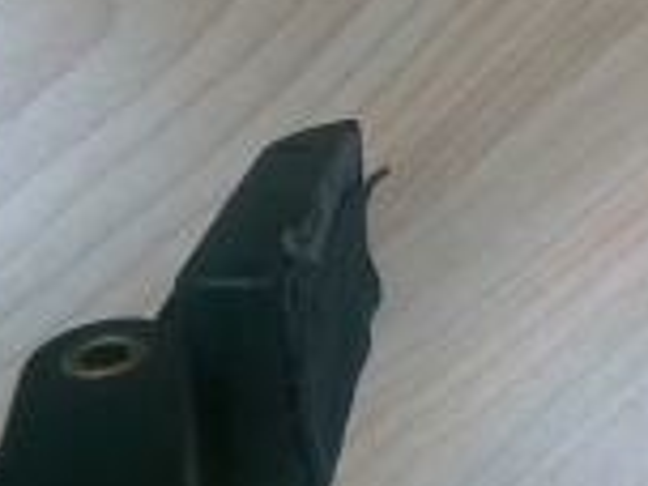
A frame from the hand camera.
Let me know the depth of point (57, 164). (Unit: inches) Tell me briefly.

It's 8.0 inches away.

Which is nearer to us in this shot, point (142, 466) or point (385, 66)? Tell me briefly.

The closer one is point (142, 466).

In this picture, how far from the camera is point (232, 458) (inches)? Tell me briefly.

Around 3.4 inches.

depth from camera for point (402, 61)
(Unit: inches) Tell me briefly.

The camera is 8.2 inches from point (402, 61).

